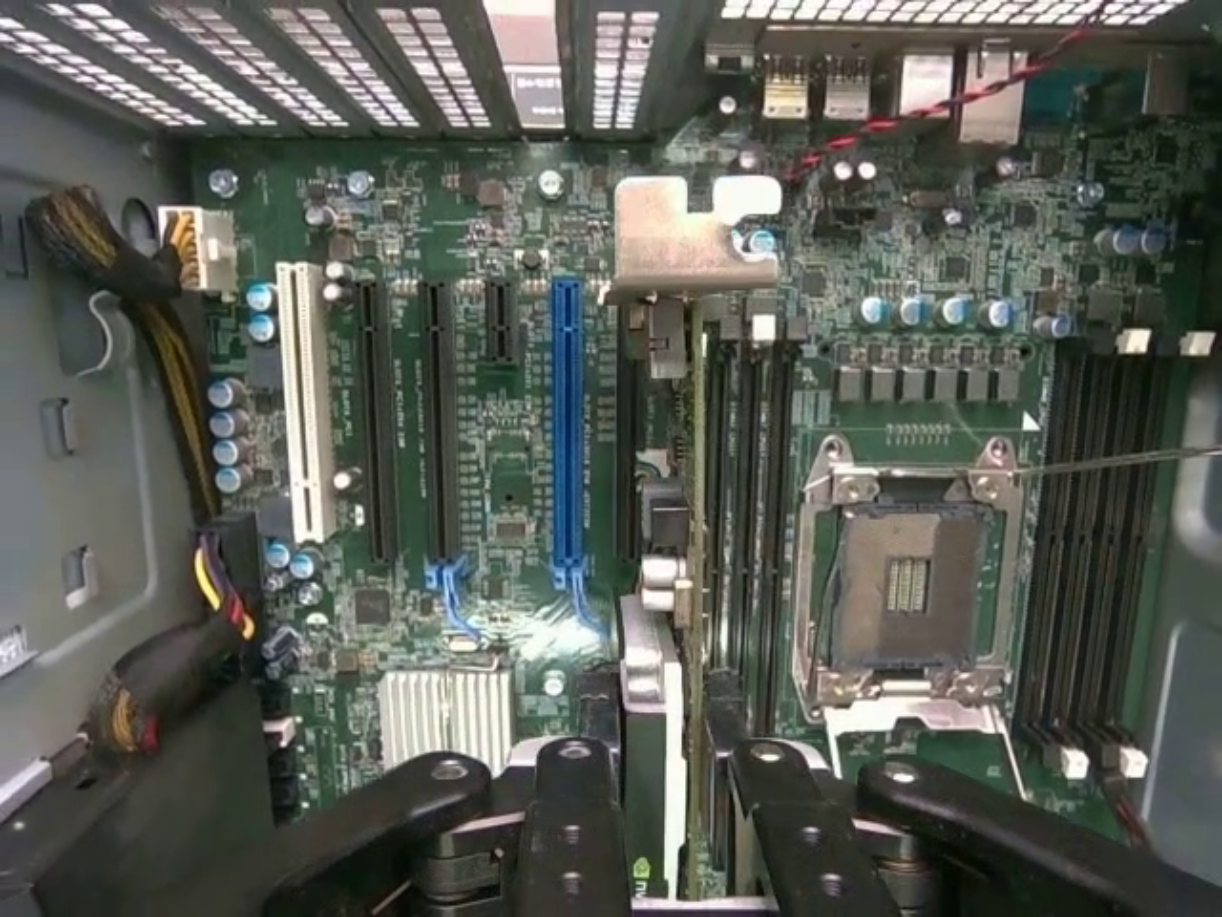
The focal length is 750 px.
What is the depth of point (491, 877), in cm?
9.7
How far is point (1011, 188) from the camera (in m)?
0.236
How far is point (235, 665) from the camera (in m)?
0.232
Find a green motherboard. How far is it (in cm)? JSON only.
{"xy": [497, 438], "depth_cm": 24.6}
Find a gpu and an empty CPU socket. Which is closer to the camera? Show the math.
Gpu: at (655, 698), depth ≈ 13.2 cm
Empty CPU socket: at (913, 574), depth ≈ 25.7 cm
Depths: 13.2 < 25.7
Closer to the camera: gpu
